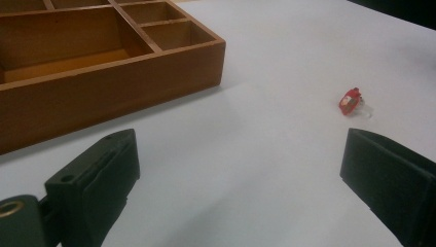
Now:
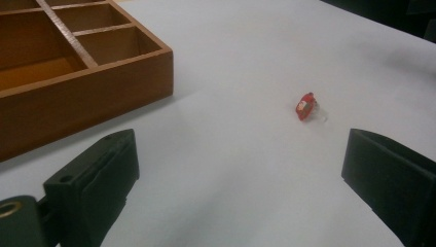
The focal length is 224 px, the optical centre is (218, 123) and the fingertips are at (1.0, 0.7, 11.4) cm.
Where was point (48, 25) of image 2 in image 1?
[114, 19]
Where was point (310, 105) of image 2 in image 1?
[355, 99]
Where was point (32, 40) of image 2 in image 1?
[100, 32]
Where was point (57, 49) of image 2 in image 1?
[118, 41]
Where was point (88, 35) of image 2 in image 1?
[151, 26]
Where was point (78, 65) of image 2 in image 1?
[140, 51]
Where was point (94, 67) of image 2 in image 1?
[159, 51]
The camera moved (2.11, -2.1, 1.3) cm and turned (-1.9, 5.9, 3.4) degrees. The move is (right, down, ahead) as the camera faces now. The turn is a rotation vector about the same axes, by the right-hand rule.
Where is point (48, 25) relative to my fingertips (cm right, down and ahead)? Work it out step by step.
Same point in image 1: (114, 19)
Lens distortion: small
With the camera's turn undone = (114, 19) rotated by (1.9, -5.9, -3.4) degrees = (76, 11)
Parallax in x = 76 - 48 = 28 px
Pixels from centre = 76 - 218 = -142 px
Depth = (focal length * move right - pixels from centre * move ahead) / parallax = (224 * 2.11 - (-142) * 1.3) / 28 = (472.64 - (-184.6)) / 28 = 657.24 / 28 = 23.5 cm
Right of the camera ~ -18.0 cm
Down from the camera ~ -10.5 cm
Offset = (right, down, depth) - fingertips = (-18.0, -10.5, 23.5) - (1.0, 0.7, 11.4) = (-19.0, -11.2, 12.1) cm
Would the fingertips close on that exact spot? no
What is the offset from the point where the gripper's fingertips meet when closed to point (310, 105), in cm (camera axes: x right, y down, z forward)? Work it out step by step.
Same point in image 1: (355, 99)
Lens distortion: small
With the camera's turn undone = (355, 99) rotated by (1.9, -5.9, -3.4) degrees = (324, 86)
Parallax in y = 86 - 105 = -19 px
Pixels from centre = 86 - 123 = -37 px
Depth = (focal length * move down - pixels from centre * move ahead) / parallax = (224 * (-2.1) - (-37) * 1.3) / (-19) = (-470.4 - (-48.1)) / (-19) = -422.3 / (-19) = 22.2 cm
Right of the camera = (x - centre x) * depth / focal length = (310 - 218) * 22.2 / 224 = 9.1 cm
Down from the camera = (y - centre y) * depth / focal length = (105 - 123) * 22.2 / 224 = -1.8 cm
Offset = (right, down, depth) - fingertips = (9.1, -1.8, 22.2) - (1.0, 0.7, 11.4) = (8.1, -2.5, 10.8) cm
Would the fingertips close on that exact spot? no
